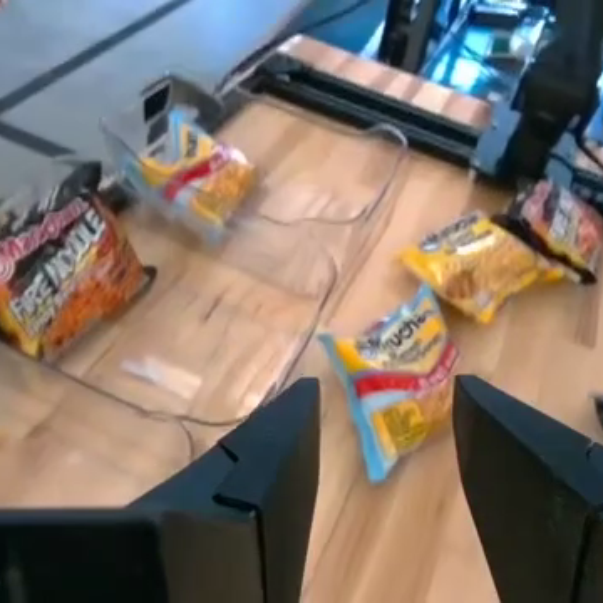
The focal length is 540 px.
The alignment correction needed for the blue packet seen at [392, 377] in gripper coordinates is 3.5 cm to the right and 14.5 cm down.
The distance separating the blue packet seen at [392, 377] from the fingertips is 32.4 cm.
